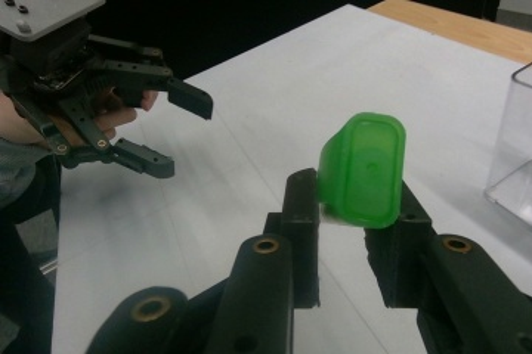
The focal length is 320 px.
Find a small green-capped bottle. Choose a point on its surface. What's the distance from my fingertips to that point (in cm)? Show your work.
Where the fingertips would meet: pixel (338, 195), depth ~ 11.2 cm
Small green-capped bottle: pixel (362, 173), depth ~ 7.6 cm
Ahead = object depth - fingertip depth = 7.6 - 11.2 = -3.6 cm
Right of the fingertips ~ 0.3 cm
Down from the fingertips ~ -0.7 cm
Total distance = sqrt(ahead**2 + right**2 + down**2) = sqrt((-3.6)**2 + 0.3**2 + (-0.7)**2) = 3.7 cm
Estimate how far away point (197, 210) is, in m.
0.30
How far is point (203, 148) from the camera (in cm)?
36.4
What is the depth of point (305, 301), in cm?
8.0
